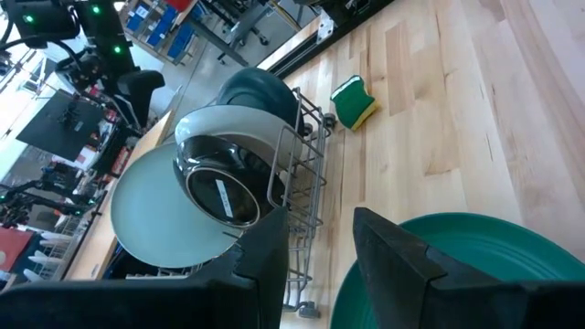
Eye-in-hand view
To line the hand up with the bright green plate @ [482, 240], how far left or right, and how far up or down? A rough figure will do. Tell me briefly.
Correction is 17 centimeters right and 11 centimeters down.

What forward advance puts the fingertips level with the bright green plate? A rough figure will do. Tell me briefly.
It's 15 centimeters.

